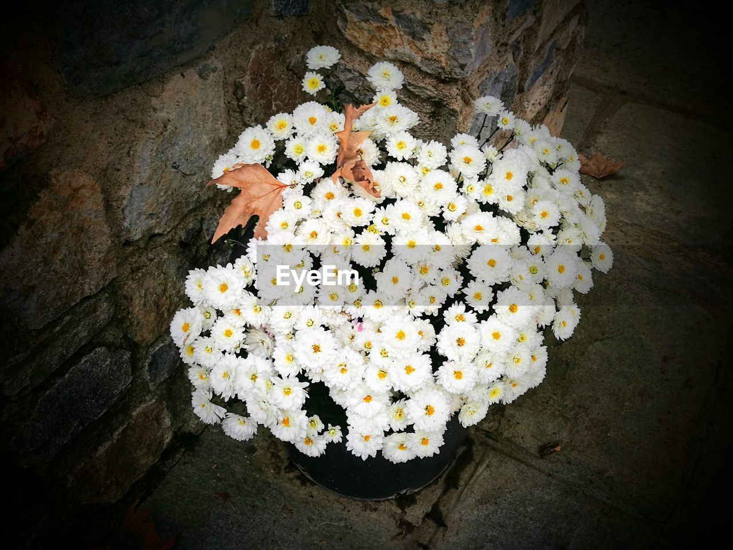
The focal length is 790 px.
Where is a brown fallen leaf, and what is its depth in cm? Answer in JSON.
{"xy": [353, 152], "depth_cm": 84.2}
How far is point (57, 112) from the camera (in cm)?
72.8
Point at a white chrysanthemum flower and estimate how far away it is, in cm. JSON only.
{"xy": [429, 409], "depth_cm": 80.9}
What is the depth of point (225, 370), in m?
0.820
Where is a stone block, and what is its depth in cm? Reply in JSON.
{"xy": [175, 152], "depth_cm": 82.7}
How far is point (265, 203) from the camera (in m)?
0.837
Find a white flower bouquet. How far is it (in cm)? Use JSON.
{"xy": [398, 266], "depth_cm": 80.5}
